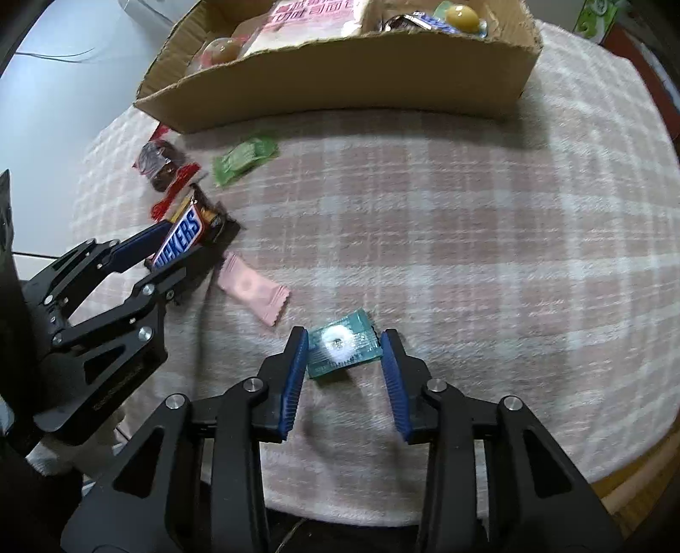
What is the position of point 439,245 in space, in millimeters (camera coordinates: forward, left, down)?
(125, -49, -12)

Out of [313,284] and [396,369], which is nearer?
[396,369]

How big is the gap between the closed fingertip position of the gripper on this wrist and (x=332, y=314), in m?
0.015

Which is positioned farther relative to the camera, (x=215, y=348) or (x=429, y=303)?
(x=215, y=348)

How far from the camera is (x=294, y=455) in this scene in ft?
0.438

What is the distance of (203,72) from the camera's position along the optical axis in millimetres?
95

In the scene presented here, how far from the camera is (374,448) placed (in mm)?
123

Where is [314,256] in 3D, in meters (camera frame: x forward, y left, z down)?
(0.141, 0.014, -0.007)

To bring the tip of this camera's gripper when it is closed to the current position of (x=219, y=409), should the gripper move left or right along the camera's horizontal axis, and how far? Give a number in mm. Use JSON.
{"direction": "left", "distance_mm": 38}

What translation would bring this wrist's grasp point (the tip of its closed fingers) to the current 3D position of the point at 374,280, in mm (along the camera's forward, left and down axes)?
(3, -16, -31)

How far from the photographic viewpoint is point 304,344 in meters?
0.111

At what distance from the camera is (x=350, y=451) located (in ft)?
0.412

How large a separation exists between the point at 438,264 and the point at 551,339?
7.9 centimetres

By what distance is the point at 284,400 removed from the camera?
0.072m

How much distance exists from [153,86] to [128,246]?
13.1 cm

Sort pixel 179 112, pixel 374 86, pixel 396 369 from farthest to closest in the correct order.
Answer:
1. pixel 179 112
2. pixel 374 86
3. pixel 396 369

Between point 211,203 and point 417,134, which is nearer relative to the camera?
point 417,134

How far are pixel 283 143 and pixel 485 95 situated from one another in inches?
4.91

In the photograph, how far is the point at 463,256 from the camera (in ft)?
0.400

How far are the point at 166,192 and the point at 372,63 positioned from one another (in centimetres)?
16.3

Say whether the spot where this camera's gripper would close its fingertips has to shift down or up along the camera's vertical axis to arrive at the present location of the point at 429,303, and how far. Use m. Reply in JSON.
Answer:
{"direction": "up", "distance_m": 0.019}

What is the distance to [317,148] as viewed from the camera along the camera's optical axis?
14.6 centimetres

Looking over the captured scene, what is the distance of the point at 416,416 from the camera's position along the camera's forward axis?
0.065 metres

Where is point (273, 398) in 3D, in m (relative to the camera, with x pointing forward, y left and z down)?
(0.072, 0.021, 0.040)

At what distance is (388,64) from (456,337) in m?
0.136

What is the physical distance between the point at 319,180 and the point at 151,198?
163 millimetres

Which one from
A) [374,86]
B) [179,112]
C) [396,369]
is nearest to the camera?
[396,369]
